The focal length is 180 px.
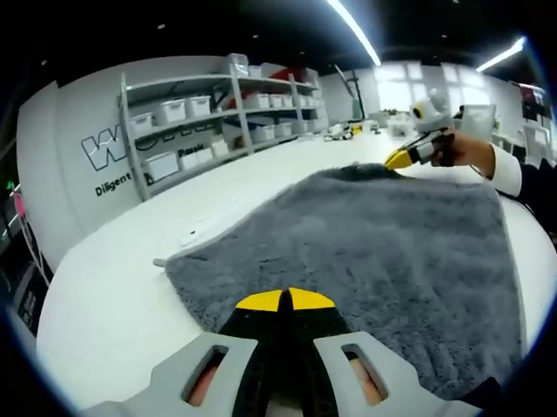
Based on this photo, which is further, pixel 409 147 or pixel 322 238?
pixel 409 147

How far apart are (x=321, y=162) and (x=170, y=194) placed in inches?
23.19

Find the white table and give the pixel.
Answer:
(104, 287)

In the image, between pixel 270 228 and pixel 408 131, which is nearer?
pixel 270 228

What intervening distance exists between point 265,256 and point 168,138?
2.48m

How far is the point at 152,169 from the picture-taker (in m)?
1.62

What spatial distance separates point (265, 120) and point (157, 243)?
364.0 centimetres

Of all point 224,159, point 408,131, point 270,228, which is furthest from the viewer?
point 224,159

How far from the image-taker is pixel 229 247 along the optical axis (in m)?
0.22

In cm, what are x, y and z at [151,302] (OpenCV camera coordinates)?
(-14.6, 10.7, 14.8)

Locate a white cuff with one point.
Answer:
(505,169)

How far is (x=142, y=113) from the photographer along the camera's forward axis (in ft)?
5.24

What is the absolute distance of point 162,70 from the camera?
1.65 meters

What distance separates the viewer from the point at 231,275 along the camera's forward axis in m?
0.17

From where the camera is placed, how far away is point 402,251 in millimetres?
144

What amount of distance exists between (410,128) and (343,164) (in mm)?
804

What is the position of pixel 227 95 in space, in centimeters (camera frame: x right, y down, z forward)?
(-89.6, -184.9, 254.5)

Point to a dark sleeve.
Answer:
[539,184]

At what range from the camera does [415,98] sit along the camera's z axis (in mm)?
3790

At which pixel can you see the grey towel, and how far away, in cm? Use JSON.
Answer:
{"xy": [374, 234], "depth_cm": 17.9}

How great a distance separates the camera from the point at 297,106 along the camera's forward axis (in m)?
3.34
